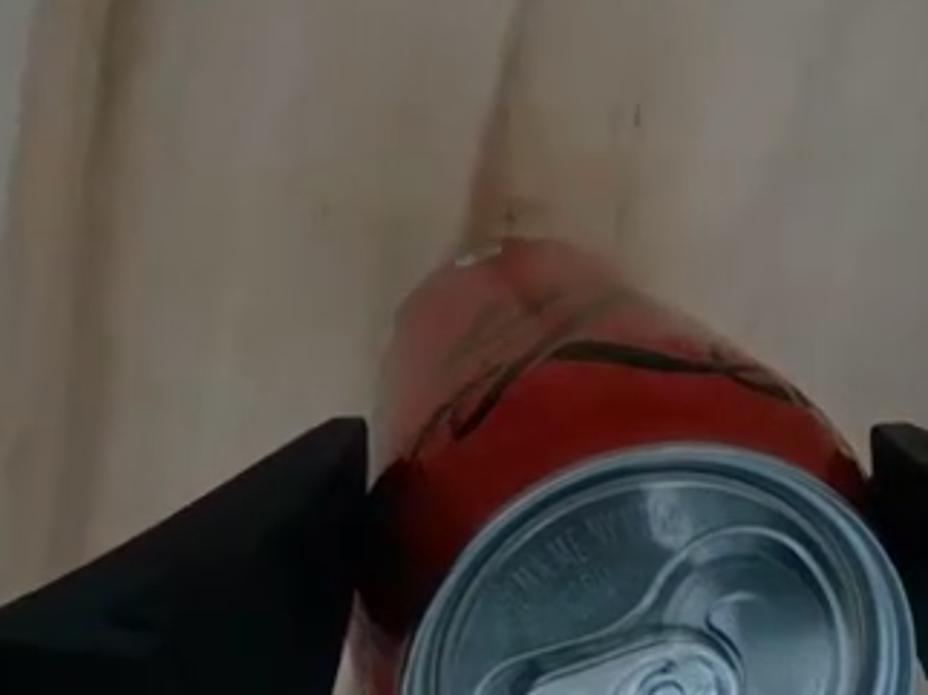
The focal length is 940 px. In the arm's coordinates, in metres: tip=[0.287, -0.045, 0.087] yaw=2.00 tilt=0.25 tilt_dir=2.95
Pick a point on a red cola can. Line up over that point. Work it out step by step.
Red cola can: pixel (618, 546)
Where the gripper would land: (639, 472)
Offset right in the image ≈ -0.007 m
Offset up in the image ≈ 0.001 m
Image right, in the arm's axes = (cos(yaw), sin(yaw)) = (cos(2.00), sin(2.00)) = (-0.416, 0.909)
Image up, in the arm's axes = (-sin(yaw), cos(yaw)) = (-0.909, -0.416)
Move = offset right × image right + offset up × image up = -0.007 × (-0.416, 0.909) + 0.001 × (-0.909, -0.416) = (0.002, -0.007) m
Target = tip + move = (0.287, -0.045) + (0.002, -0.007) = (0.289, -0.052) m
Distance to move = √(0.002² + (-0.007)²) = 0.007 m
Lined up before moving (within 0.02 m)? 0.007 < 0.02, so yes
